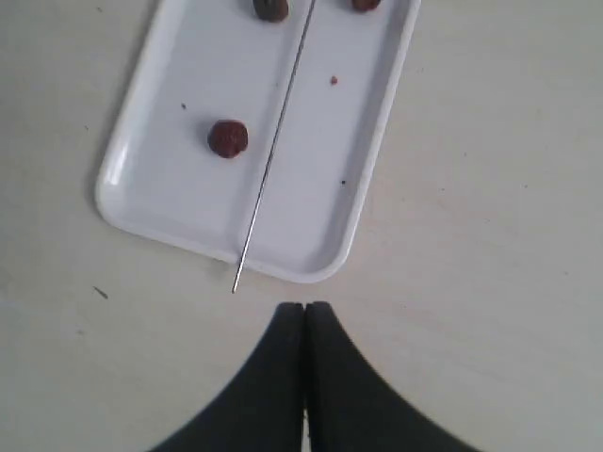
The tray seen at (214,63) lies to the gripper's left.
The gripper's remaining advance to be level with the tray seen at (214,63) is 263 mm.
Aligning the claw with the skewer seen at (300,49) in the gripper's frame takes 1 mm right and 63 mm up.
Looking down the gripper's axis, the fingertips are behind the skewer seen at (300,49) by 252 mm.
